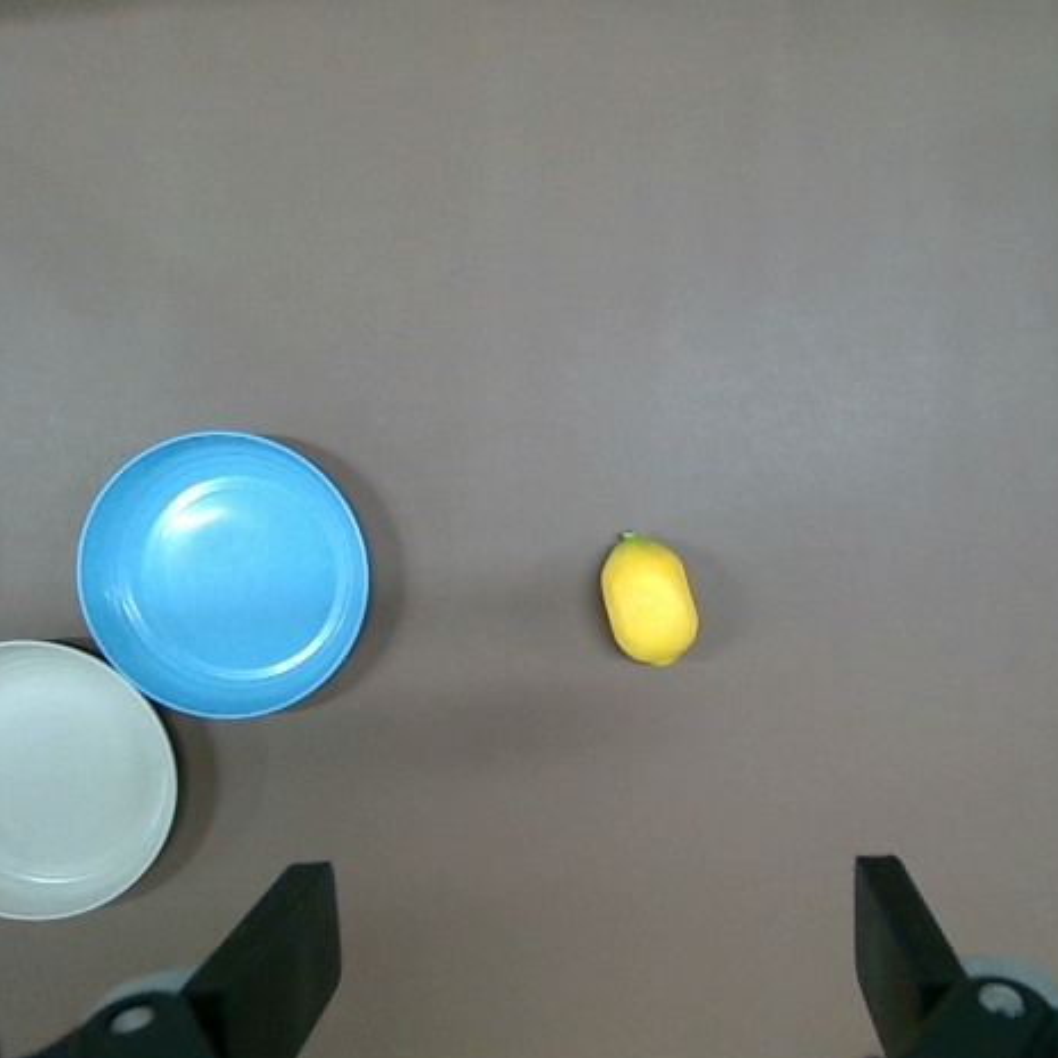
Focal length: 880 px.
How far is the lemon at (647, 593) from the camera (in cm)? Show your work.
Real span ≈ 9.2 cm
Edges: (632, 533), (665, 666)
Span in pixels = √((665 − 632)² + (666 − 533)²) = 137 px
Depth = focal length × real span / span in pixels = 880 × 9.2 / 137 = 59.1 cm
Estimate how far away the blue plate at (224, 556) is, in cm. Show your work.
Real span ≈ 19.6 cm
Edges: (78, 575), (367, 575)
Span in pixels = 367 − 78 = 289 px
Depth = focal length × real span / span in pixels = 880 × 19.6 / 289 = 59.7 cm
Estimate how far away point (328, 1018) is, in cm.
65.0
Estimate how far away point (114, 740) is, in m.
0.624
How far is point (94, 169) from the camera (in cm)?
60.4
